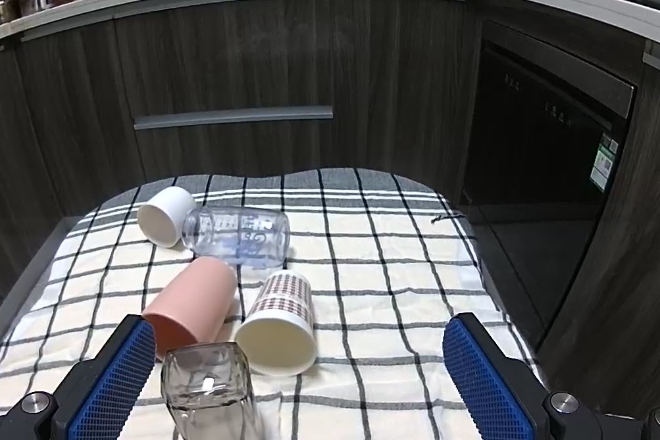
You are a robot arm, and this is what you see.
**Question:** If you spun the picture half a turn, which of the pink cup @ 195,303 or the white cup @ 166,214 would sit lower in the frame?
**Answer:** The white cup.

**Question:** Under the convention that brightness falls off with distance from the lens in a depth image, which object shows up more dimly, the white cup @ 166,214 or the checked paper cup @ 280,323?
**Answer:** The white cup.

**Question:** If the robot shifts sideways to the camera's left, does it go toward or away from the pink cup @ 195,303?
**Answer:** Toward.

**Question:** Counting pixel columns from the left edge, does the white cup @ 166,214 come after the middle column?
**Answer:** No.

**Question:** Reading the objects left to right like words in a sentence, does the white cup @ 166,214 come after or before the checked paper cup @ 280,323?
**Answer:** Before.

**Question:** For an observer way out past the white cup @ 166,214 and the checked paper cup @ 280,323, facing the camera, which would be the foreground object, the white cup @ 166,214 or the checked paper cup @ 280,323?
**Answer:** The white cup.

